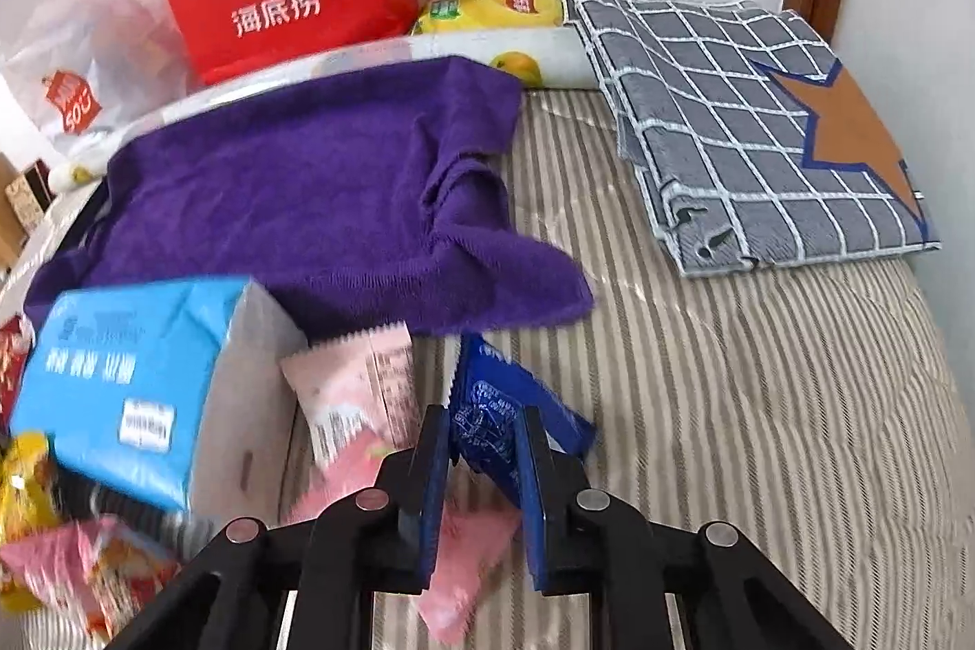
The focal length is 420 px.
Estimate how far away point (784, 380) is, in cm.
15.6
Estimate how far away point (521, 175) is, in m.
0.24
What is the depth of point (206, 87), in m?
0.33
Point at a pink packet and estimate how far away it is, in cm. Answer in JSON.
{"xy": [354, 382], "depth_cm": 15.1}
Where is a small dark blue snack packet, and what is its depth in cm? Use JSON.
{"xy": [491, 388], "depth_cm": 12.8}
